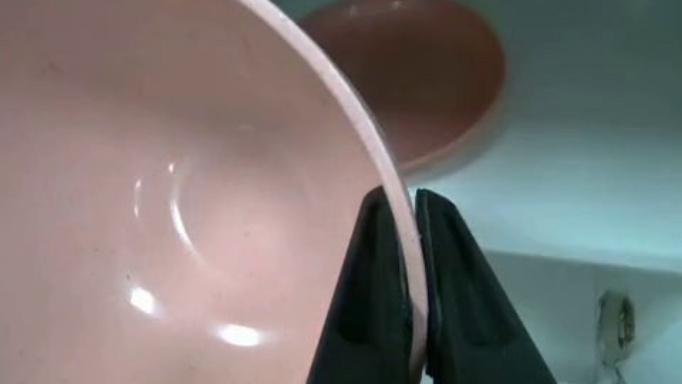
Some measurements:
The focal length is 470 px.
Find out if pixel (53, 343) is farther than 40 cm from the camera
=> no
How much distance separates the camera from pixel (175, 289)?
=> approx. 17.8 cm
Please tell me the depth of pixel (321, 292) as seen from the camera.
=> approx. 15.5 cm
If I'm looking through this camera, how far away is pixel (377, 27)?
=> approx. 39.2 cm
I'm wondering how far pixel (377, 27) is from pixel (175, 289).
=> approx. 28.9 cm
